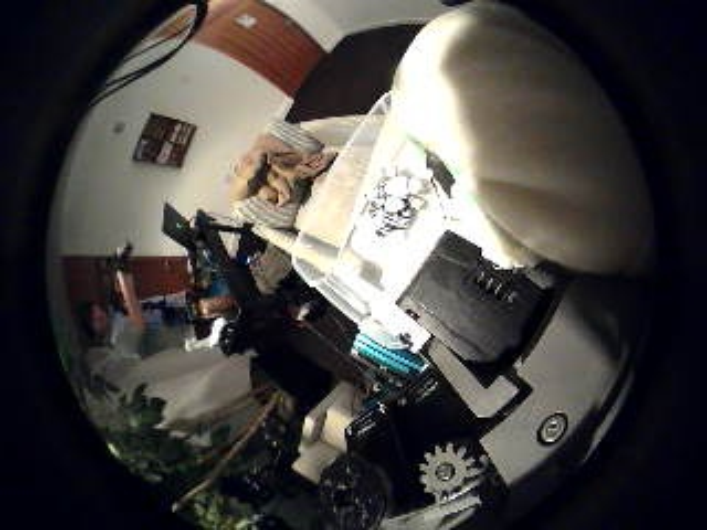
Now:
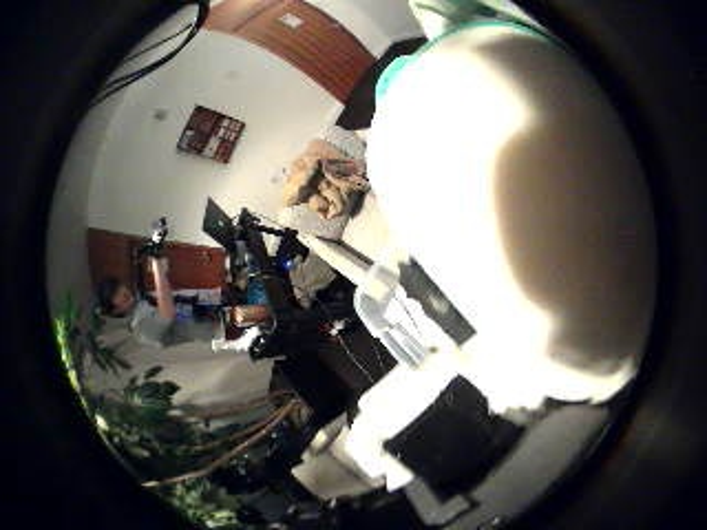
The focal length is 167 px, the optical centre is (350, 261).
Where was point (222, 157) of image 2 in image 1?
[175, 163]
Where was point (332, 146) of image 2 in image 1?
[278, 140]
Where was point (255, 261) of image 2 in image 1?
[214, 258]
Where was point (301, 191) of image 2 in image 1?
[250, 183]
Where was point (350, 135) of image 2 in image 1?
[296, 128]
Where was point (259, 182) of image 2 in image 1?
[211, 183]
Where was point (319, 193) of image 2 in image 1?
[267, 184]
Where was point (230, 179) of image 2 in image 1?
[184, 184]
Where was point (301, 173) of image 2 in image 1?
[249, 167]
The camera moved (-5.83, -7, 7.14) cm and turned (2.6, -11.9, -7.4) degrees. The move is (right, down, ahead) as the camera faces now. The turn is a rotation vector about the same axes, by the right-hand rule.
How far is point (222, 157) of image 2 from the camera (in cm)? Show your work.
Match in image 1: (175, 163)
Lens distortion: too large to triangulate
Estimated depth: about 137.3 cm
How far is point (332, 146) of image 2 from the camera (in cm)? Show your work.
Match in image 1: (278, 140)
Lens distortion: too large to triangulate
Estimated depth: about 78.0 cm
